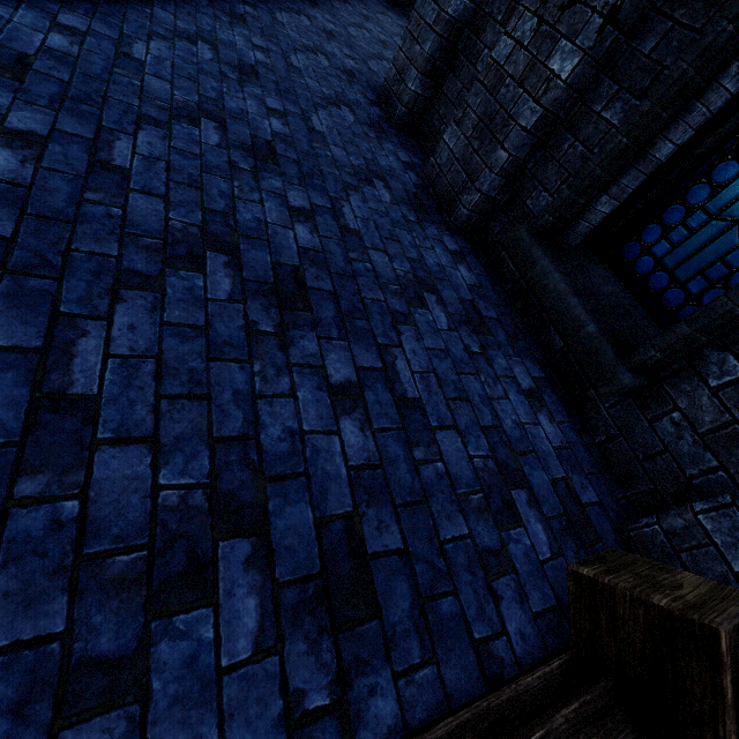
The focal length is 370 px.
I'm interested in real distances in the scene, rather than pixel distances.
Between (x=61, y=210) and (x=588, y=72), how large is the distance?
3.55 m

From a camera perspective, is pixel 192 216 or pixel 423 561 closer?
pixel 423 561

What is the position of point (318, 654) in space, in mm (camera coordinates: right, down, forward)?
(-170, 941, 1222)

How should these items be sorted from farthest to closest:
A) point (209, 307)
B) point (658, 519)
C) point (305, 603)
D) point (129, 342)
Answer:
1. point (658, 519)
2. point (209, 307)
3. point (129, 342)
4. point (305, 603)

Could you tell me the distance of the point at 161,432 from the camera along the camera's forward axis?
139 cm

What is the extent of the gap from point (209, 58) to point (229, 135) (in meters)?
1.33

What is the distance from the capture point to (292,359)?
187 centimetres

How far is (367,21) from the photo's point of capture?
26.1ft

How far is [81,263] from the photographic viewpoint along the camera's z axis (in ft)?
5.39

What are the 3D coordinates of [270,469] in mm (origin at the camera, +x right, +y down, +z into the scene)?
(-401, 406, 1501)

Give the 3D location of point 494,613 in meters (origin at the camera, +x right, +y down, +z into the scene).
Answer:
(0.54, 1.04, 1.58)

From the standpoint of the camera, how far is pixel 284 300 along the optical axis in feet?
6.82

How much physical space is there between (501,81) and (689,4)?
1259mm

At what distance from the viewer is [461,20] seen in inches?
157

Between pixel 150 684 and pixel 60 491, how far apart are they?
625mm

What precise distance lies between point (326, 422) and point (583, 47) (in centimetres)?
317

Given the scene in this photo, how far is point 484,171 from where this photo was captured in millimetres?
3326

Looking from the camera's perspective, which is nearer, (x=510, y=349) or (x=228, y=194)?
(x=228, y=194)

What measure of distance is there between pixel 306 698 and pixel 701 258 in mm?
3358

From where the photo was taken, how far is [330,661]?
1.23m

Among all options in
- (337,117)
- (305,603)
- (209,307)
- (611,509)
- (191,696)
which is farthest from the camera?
(337,117)

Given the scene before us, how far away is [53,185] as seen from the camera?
1.82m

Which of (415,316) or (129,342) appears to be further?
(415,316)
